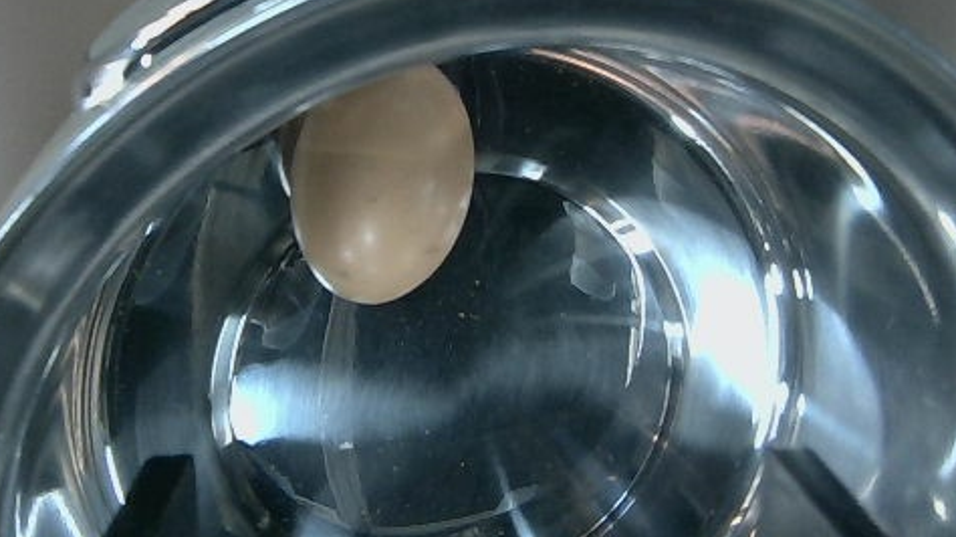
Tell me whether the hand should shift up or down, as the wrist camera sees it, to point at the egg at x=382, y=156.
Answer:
Up
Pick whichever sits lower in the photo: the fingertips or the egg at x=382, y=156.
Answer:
The fingertips
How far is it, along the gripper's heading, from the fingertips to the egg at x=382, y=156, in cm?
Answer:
6.2 cm
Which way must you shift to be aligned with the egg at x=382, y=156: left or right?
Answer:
Left
